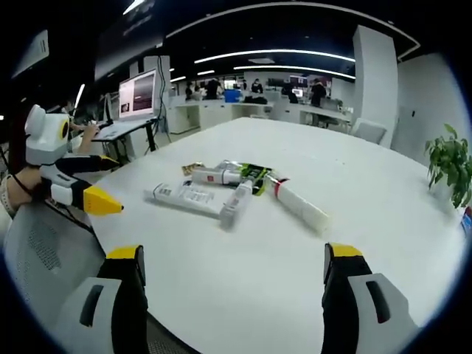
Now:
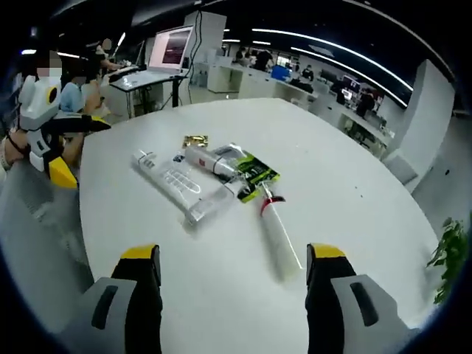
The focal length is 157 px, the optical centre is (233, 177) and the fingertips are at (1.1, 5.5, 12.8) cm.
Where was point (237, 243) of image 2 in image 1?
[270, 223]
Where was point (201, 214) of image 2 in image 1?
[235, 209]
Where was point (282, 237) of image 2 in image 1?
[302, 203]
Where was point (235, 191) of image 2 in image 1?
[250, 187]
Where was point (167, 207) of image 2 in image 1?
[199, 219]
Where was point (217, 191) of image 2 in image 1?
[236, 192]
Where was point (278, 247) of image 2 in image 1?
[302, 211]
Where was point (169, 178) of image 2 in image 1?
[191, 196]
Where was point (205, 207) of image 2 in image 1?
[234, 203]
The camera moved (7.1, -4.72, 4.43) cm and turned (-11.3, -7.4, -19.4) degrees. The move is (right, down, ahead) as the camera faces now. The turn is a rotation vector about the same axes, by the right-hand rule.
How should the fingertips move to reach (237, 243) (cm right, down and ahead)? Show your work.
Match in image 1: (270, 223)
Lens distortion: small
Without the rotation = (270, 223) rotated by (11.3, 7.4, 19.4) degrees = (277, 205)
Shift in x = 277 - 237 = 40 px
Pixels from centre = 277 - 233 = 44 px
Depth = (focal length · move right - pixels from centre · move ahead) / shift = (157 · 7.1 - 44 · 4.43) / 40 = (1114.7 - 194.92) / 40 = 919.78 / 40 = 23.0 cm
Right of the camera ≈ 0.7 cm
Down from the camera ≈ 10.2 cm
Offset = (right, down, depth) - fingertips = (0.7, 10.2, 23.0) - (1.1, 5.5, 12.8) = (-0.4, 4.7, 10.2) cm
Between the fingers? no
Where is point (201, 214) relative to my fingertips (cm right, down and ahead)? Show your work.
Match in image 1: (235, 209)
Lens distortion: small
Without the rotation = (235, 209) rotated by (11.3, 7.4, 19.4) degrees = (249, 181)
Shift in x = 249 - 201 = 48 px
Pixels from centre = 249 - 233 = 16 px
Depth = (focal length · move right - pixels from centre · move ahead) / shift = (157 · 7.1 - 16 · 4.43) / 48 = (1114.7 - 70.88) / 48 = 1043.82 / 48 = 21.7 cm
Right of the camera ≈ -4.5 cm
Down from the camera ≈ 5.3 cm
Offset = (right, down, depth) - fingertips = (-4.5, 5.3, 21.7) - (1.1, 5.5, 12.8) = (-5.6, -0.2, 8.9) cm
Between the fingers? no
